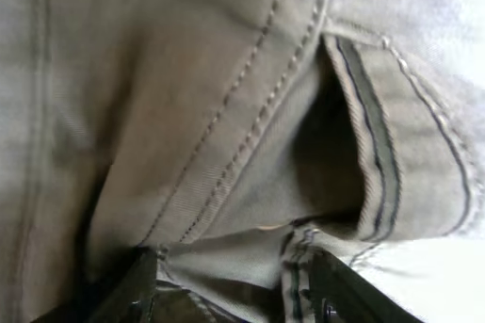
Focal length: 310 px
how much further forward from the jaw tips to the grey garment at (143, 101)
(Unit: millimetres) 13 millimetres.
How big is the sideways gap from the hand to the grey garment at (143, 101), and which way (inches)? 1.0 inches to the left.
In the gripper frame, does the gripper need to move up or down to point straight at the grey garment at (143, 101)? Up.
